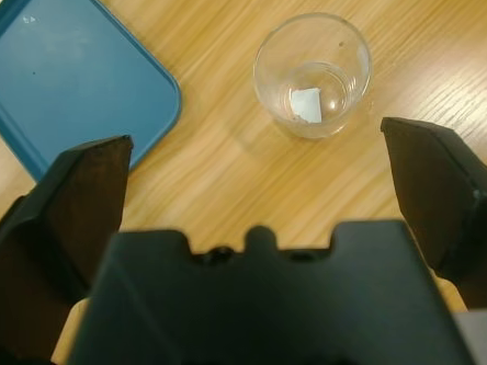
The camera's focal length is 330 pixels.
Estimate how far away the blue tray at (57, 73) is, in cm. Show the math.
Real span ~ 17.3 cm
Edge pixels: (6, 141), (123, 26)
Apparent span = sqrt((123 - 6)**2 + (141 - 26)**2) = 164 px
Depth = focal length * real span / apparent span = 330 * 17.3 / 164 = 34.8 cm
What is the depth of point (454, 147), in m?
0.086
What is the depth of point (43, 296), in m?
0.076
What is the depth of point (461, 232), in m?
0.077
